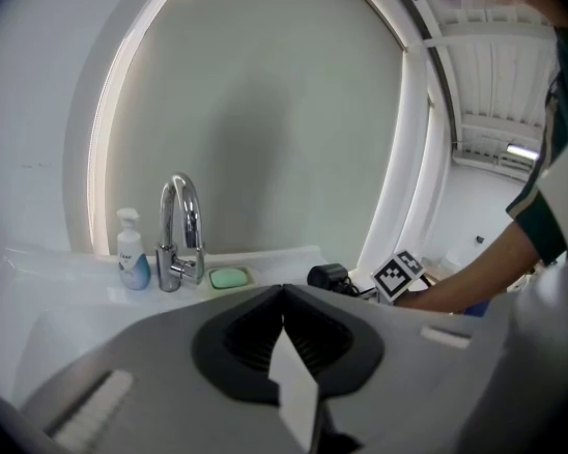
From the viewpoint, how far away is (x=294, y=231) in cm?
71.5

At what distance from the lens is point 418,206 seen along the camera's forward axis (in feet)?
5.130

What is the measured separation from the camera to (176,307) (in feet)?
0.841

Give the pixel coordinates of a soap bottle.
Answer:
(132, 253)

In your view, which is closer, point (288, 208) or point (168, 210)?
point (168, 210)

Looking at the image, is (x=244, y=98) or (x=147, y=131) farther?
(x=244, y=98)

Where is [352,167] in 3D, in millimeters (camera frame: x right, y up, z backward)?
(379, 319, -778)

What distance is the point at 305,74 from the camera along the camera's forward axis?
44.3 centimetres

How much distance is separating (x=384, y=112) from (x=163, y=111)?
3.906 feet

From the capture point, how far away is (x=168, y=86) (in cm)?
26.2

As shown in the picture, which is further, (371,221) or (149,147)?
(371,221)

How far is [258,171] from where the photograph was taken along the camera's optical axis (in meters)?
0.512

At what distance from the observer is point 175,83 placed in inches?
10.53

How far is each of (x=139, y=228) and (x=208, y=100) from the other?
0.434 m

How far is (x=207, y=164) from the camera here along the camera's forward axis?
0.413 m

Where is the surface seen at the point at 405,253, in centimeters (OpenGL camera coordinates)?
(24.5, -5.8, -27.4)

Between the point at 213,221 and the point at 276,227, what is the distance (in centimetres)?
25.8

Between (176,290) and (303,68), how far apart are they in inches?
32.30
